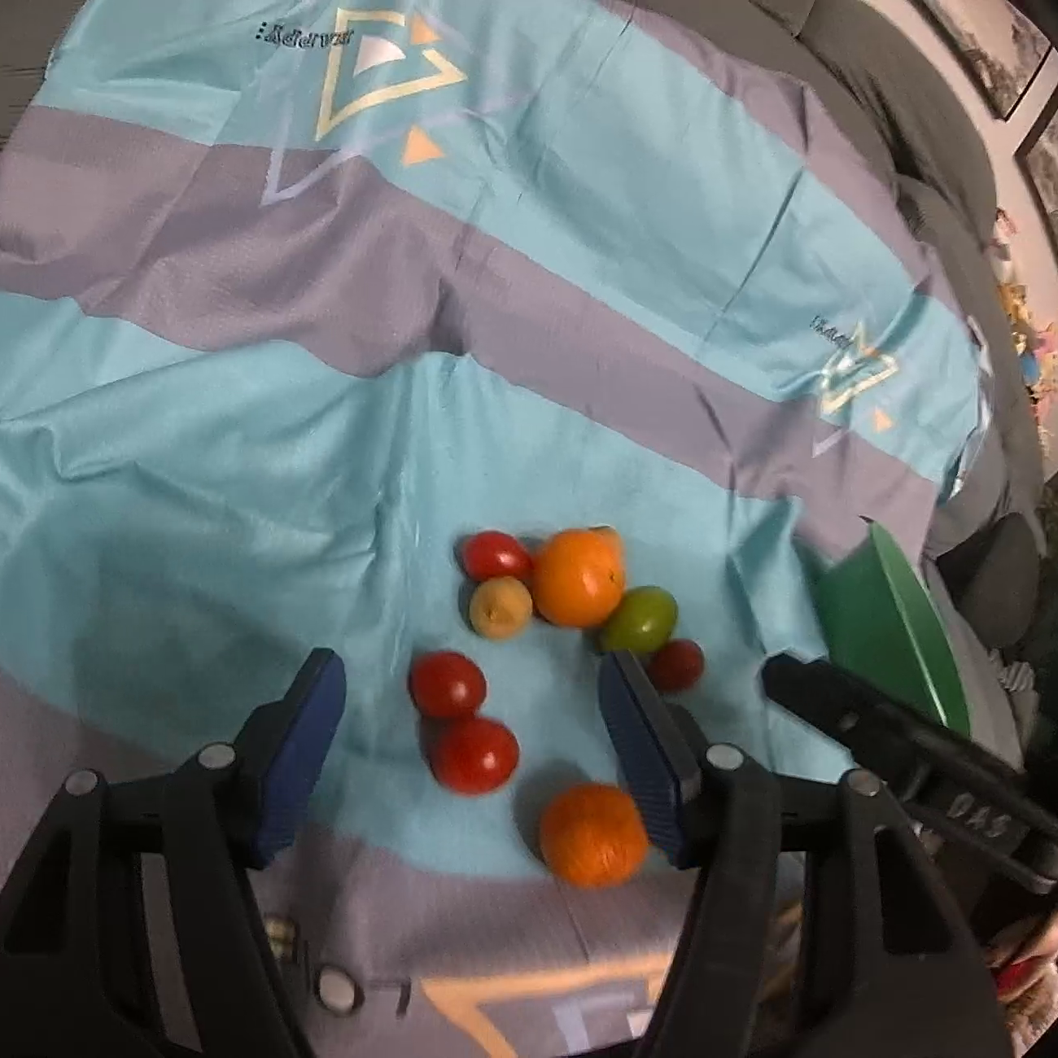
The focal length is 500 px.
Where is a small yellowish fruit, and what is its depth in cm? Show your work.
Pixel: (502, 608)
Edge pixels: (467, 614), (532, 604)
Apparent span = √((532 - 467)² + (614 - 604)²) = 66 px
Real span ≈ 2.7 cm
Distance = focal length · real span / apparent span = 500 · 2.7 / 66 = 20.5 cm
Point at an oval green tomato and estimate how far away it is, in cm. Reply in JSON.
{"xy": [637, 616], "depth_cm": 21.6}
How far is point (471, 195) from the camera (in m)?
0.313
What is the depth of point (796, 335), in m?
0.404
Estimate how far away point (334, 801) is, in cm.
12.1
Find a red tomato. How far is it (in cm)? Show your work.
Pixel: (494, 555)
Edge pixels: (459, 557), (530, 554)
Apparent span = √((530 - 459)² + (557 - 554)²) = 71 px
Real span ≈ 3.1 cm
Distance = focal length · real span / apparent span = 500 · 3.1 / 71 = 21.8 cm
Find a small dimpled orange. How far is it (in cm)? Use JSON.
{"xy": [592, 834], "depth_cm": 14.0}
